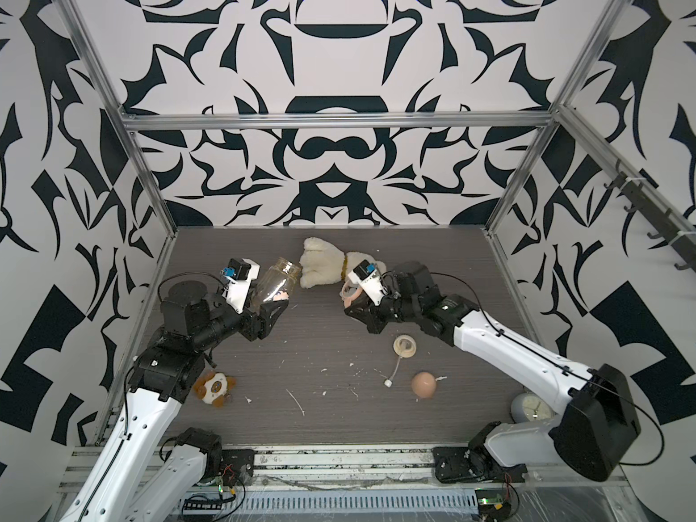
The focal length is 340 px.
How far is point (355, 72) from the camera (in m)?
0.862
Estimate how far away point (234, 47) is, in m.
0.816
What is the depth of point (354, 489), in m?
0.735
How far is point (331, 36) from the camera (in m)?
0.793
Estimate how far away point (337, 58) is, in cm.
83.8
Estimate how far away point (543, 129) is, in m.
0.961
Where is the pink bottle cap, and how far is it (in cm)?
(423, 385), 84.1 cm
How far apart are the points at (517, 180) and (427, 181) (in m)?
0.283
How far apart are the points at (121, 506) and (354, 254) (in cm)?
79.5
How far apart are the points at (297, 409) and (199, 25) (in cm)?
93.1
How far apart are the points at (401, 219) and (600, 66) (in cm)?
64.6
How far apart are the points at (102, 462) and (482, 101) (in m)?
1.119
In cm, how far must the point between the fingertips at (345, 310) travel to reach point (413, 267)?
22.5
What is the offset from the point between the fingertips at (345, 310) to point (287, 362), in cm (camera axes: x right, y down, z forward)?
-14.9, 15.8, 12.4
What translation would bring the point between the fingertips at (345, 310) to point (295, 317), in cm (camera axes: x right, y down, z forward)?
-13.2, 5.2, 21.6
